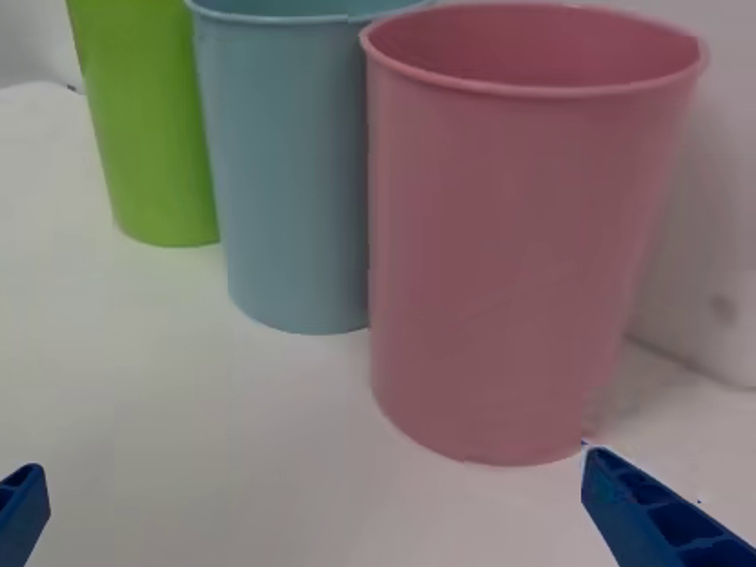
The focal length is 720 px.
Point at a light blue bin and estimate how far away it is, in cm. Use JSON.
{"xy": [281, 77], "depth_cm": 41.2}
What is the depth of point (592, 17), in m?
0.392
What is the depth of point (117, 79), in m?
0.547
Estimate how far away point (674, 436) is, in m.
0.423
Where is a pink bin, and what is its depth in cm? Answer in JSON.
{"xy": [514, 194], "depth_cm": 31.5}
